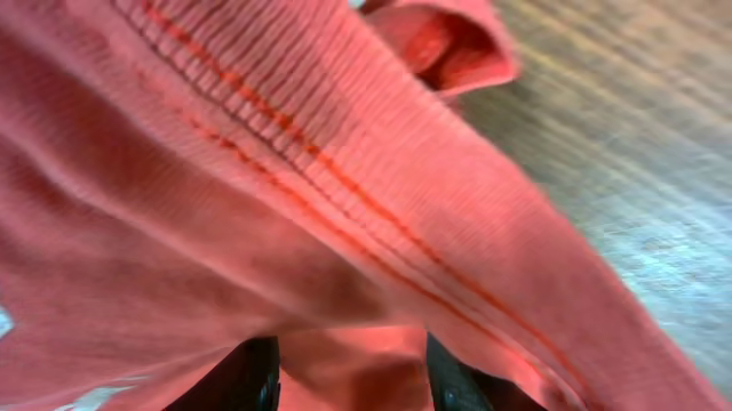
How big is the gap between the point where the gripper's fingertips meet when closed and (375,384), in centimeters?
2.4

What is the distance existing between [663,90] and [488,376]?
75 millimetres

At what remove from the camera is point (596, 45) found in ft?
0.27

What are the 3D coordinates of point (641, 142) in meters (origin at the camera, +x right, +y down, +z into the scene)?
(0.065, -0.015, 0.086)

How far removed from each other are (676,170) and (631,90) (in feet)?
0.07

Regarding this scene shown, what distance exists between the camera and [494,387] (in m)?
0.06

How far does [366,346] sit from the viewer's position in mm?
104

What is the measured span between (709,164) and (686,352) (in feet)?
0.16

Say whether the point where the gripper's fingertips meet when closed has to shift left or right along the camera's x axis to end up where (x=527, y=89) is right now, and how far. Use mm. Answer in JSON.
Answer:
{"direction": "right", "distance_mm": 39}

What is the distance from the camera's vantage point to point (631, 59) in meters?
0.08

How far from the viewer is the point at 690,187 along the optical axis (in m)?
0.09

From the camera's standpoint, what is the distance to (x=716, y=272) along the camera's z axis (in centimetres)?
9.1

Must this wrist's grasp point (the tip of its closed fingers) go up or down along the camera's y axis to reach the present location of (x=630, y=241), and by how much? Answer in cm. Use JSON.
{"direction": "up", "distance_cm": 2.6}

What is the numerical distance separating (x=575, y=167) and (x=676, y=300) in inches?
1.74

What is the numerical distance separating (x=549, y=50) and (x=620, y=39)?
15mm

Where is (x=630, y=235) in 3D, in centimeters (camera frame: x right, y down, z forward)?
(6.7, 0.8, 9.1)

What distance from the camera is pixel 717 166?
85 mm

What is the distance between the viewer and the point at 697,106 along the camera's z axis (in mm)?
83

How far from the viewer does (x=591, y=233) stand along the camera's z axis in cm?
9.3

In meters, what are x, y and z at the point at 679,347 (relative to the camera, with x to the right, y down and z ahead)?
(0.083, 0.038, 0.096)

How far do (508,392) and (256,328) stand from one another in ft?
0.21

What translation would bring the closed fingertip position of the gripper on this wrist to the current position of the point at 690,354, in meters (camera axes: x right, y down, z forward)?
(0.086, 0.005, 0.001)
